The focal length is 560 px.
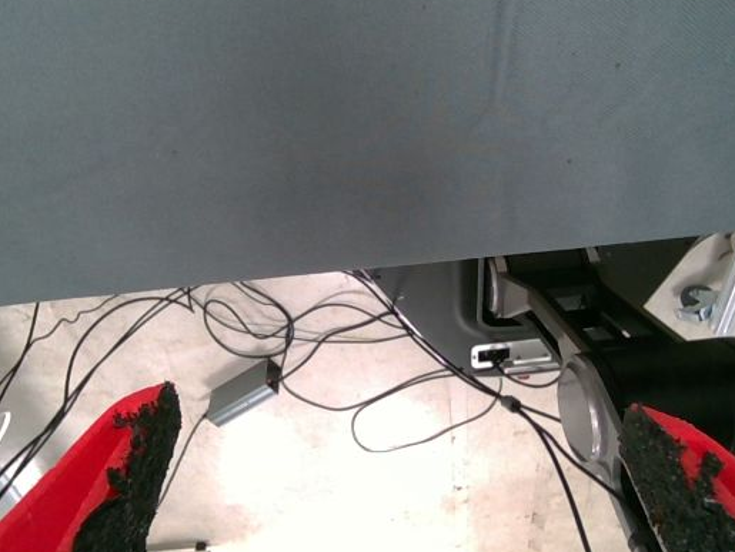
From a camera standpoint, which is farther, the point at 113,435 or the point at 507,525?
the point at 507,525

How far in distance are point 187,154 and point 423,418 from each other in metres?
1.484

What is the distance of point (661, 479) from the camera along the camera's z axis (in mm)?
86

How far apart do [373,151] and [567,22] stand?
8.4 centimetres

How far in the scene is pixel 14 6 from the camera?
0.183 meters

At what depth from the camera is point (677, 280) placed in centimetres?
137.8

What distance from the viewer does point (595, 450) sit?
1.770 ft

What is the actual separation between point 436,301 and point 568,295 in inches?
9.01

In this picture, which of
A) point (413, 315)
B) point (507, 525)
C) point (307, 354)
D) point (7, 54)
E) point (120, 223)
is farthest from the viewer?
point (507, 525)

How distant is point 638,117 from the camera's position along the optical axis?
0.223 m

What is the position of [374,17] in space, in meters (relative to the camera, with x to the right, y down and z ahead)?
(0.002, -0.091, 0.195)

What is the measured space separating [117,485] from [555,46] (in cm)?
20.2

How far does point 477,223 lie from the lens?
0.245 m

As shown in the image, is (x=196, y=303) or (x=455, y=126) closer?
(x=455, y=126)

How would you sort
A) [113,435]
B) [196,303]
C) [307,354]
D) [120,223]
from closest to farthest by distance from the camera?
[113,435] → [120,223] → [196,303] → [307,354]

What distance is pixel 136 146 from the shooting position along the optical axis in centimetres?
21.4

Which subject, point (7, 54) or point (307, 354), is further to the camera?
point (307, 354)

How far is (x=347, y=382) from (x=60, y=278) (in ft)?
4.281

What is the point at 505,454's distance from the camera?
172.3cm

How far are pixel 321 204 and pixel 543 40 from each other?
0.105 metres

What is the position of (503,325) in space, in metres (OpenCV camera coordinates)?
(0.244, 0.090, 1.008)

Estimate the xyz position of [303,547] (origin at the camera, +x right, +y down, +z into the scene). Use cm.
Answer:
(-23.0, 96.9, 195.9)

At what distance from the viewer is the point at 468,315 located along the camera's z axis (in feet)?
3.248
